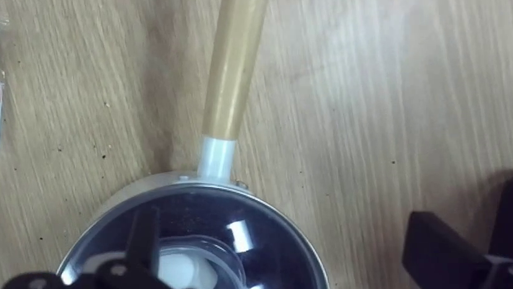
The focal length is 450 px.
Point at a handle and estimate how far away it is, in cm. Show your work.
Position in the image: (238, 48)
Edges: (212, 56), (254, 64)
Apparent span = sqrt((254 - 212)**2 + (64 - 56)**2) = 43 px
Real span ~ 2.4 cm
Depth = focal length * real span / apparent span = 450 * 2.4 / 43 = 25.1 cm
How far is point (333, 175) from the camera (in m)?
0.354
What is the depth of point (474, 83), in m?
0.357
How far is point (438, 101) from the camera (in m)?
0.356
